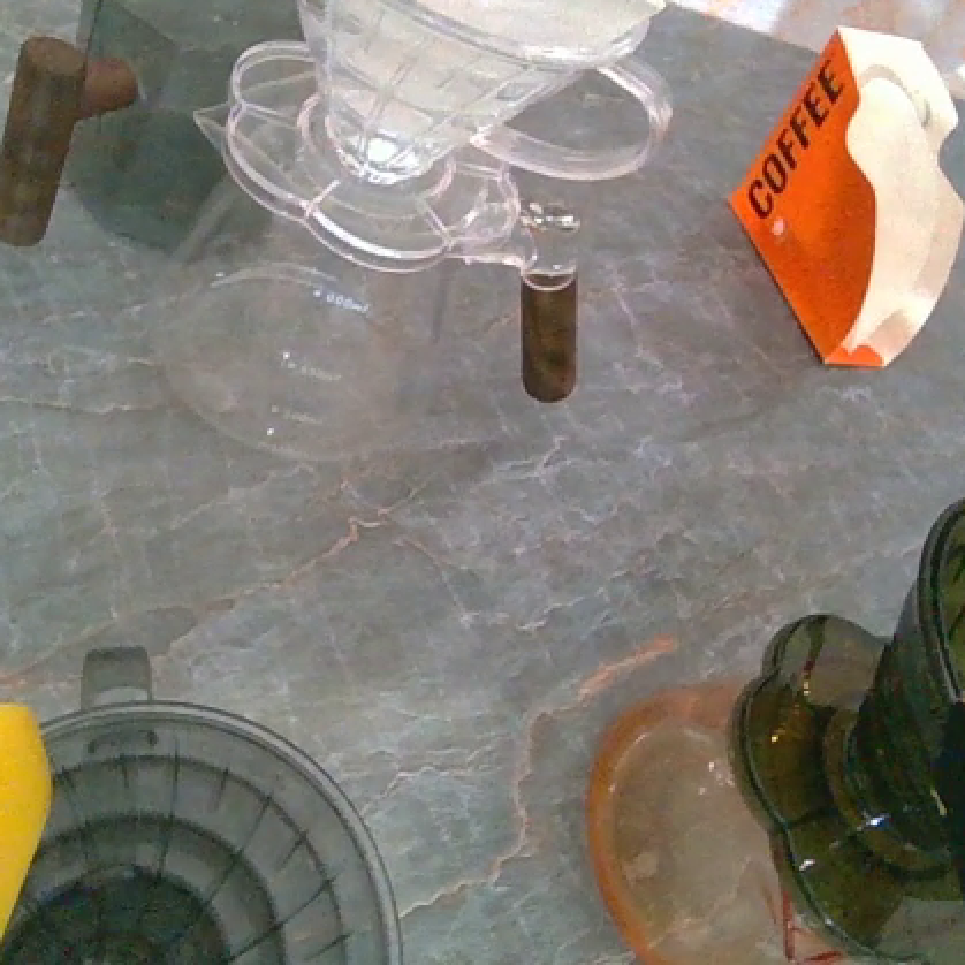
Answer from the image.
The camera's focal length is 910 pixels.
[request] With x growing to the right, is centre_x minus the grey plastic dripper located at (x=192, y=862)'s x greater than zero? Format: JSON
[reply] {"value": "yes"}
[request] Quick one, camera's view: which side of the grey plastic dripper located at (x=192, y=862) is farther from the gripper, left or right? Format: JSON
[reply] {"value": "left"}
